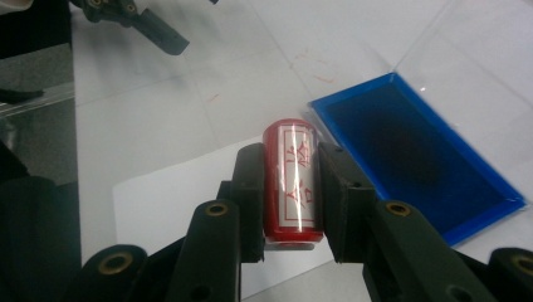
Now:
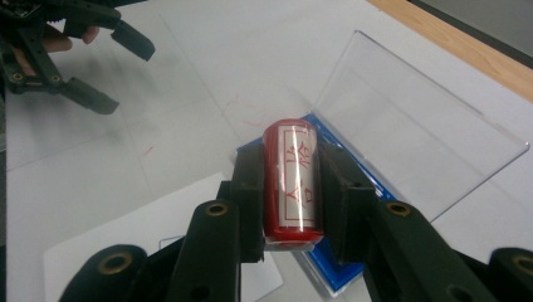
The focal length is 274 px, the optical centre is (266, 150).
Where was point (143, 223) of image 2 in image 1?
[210, 170]
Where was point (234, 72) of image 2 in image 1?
[303, 24]
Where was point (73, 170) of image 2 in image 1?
[138, 111]
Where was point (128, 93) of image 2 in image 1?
[192, 39]
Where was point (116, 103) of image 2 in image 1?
[186, 42]
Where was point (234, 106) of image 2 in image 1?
[303, 60]
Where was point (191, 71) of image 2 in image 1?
[257, 20]
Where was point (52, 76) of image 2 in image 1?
[127, 4]
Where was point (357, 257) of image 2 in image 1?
on the gripper
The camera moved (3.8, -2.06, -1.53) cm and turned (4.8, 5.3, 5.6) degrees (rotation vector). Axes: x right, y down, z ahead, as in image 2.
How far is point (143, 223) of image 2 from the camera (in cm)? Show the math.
Match in image 1: (210, 170)
Lens distortion: small
With the camera's turn undone = (210, 170) rotated by (-4.8, -5.3, -5.6) degrees = (186, 201)
Parallax in x = 186 − 143 = 43 px
Pixels from centre = 186 − 266 = -80 px
Depth = (focal length × move right − pixels from centre × move ahead) / parallax = (274 × 3.8 − (-80) × (-1.53)) / 43 = (1041.2 − 122.4) / 43 = 918.8 / 43 = 21.4 cm
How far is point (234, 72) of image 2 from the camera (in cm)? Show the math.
Match in image 1: (303, 24)
Lens distortion: small
With the camera's turn undone = (303, 24) rotated by (-4.8, -5.3, -5.6) degrees = (266, 50)
Parallax in x = 266 − 234 = 32 px
Pixels from centre = 266 − 266 = 0 px
Depth = (focal length × move right − pixels from centre × move ahead) / parallax = (274 × 3.8 − 0 × (-1.53)) / 32 = (1041.2 − 0) / 32 = 1041.2 / 32 = 32.5 cm
